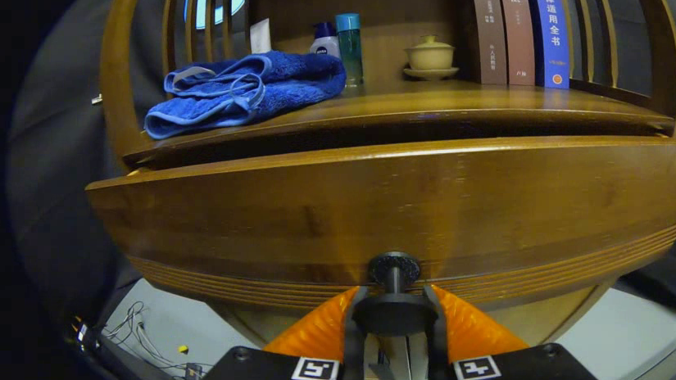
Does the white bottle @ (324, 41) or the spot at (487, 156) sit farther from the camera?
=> the white bottle @ (324, 41)
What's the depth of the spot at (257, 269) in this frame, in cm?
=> 15.6 centimeters
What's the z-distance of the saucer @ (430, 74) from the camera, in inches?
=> 13.4 inches
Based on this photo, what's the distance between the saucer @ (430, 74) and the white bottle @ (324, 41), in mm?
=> 188 millimeters
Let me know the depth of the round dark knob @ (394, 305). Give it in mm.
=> 96 millimeters
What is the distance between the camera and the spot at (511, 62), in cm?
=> 24.9 centimeters
